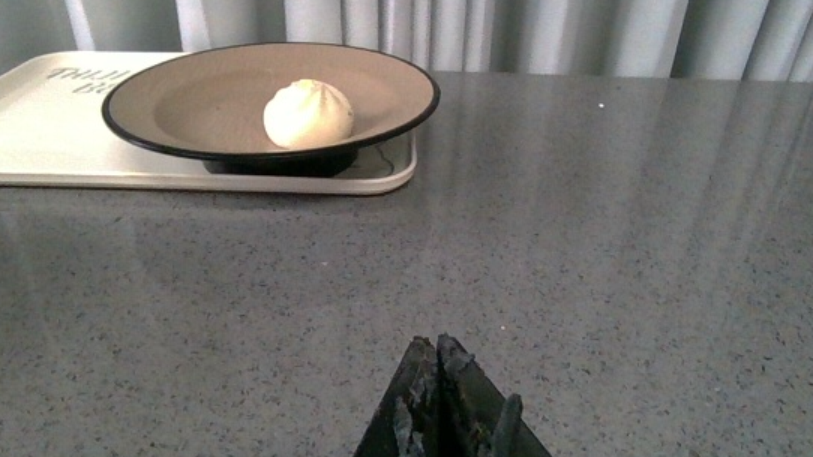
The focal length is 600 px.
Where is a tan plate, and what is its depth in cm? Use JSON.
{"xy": [195, 105], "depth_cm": 43.6}
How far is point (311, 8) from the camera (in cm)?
59.6
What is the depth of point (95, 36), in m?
0.63
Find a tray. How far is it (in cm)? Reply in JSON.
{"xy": [29, 129], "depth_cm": 47.8}
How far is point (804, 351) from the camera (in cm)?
26.8
